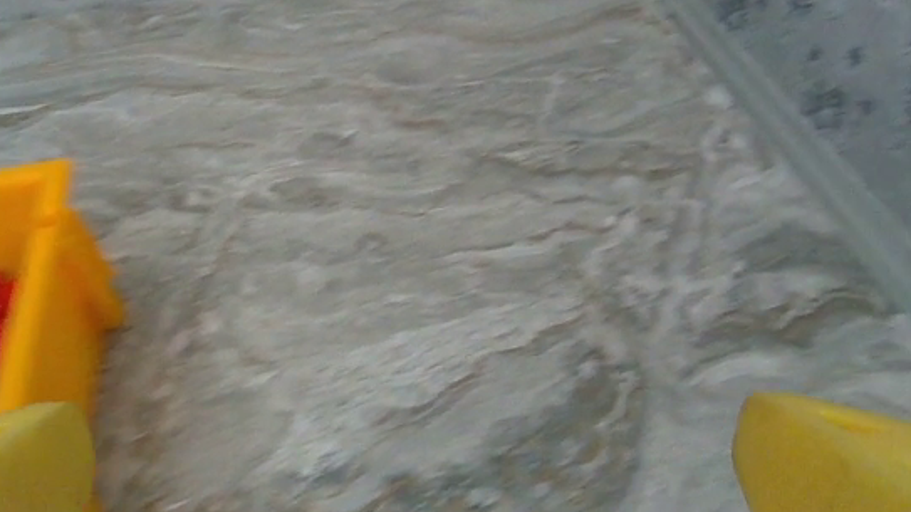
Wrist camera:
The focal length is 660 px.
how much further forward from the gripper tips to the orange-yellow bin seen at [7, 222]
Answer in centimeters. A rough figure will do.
around 18cm
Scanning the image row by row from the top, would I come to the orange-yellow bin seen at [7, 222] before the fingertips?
yes
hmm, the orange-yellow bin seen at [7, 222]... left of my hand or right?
left
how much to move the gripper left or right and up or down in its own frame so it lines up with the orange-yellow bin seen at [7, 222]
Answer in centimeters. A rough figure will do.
17cm to the left and 6cm down
